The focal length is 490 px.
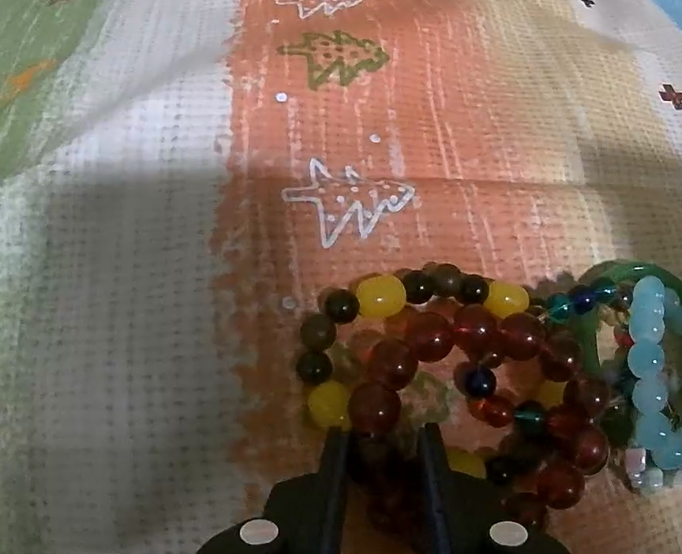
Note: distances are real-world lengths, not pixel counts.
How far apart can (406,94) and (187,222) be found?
98 millimetres

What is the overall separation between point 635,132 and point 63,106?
0.251 meters

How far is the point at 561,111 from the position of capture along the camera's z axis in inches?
7.59

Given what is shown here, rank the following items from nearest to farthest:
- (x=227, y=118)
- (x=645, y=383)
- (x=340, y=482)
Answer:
(x=340, y=482) < (x=645, y=383) < (x=227, y=118)

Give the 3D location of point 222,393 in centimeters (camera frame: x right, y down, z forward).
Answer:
(-3.2, 3.1, 12.6)

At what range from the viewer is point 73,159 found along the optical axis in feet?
0.478

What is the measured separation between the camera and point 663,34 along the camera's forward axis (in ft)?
0.825

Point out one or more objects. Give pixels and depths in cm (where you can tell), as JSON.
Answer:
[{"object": "striped cloth", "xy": [97, 277], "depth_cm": 13.6}, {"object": "dark red bead bracelet", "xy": [429, 342]}, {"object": "yellow-and-brown bead bracelet", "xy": [381, 294]}]

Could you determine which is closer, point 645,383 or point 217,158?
point 645,383

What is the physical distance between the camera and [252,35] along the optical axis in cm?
19.4

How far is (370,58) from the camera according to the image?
18.5cm

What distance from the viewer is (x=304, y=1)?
8.36 inches

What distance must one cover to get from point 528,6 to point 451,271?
196mm

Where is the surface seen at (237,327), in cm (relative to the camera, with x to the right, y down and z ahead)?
(-2.9, 1.4, 13.4)

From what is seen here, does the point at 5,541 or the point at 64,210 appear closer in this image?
the point at 5,541

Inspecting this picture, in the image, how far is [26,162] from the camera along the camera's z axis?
0.479 ft

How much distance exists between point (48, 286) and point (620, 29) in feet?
1.112

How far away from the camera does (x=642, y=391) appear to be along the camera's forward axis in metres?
0.118
